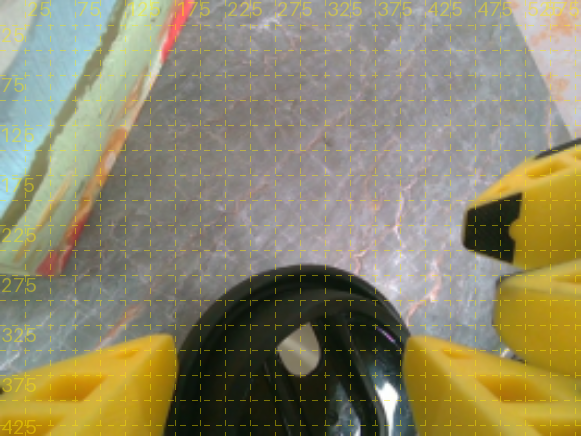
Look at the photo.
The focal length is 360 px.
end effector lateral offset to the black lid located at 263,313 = 0.8 cm left.
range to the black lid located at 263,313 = 10.3 cm.
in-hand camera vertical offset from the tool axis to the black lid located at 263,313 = 0.2 cm up.
